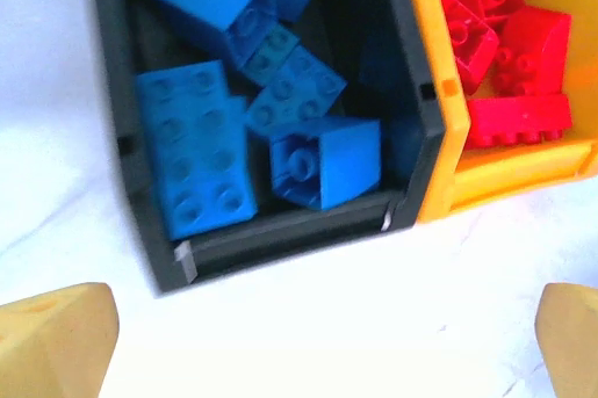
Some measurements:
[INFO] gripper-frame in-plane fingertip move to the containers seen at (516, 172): 3.8in right / 1.7in down
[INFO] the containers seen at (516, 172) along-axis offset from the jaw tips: 5.1in
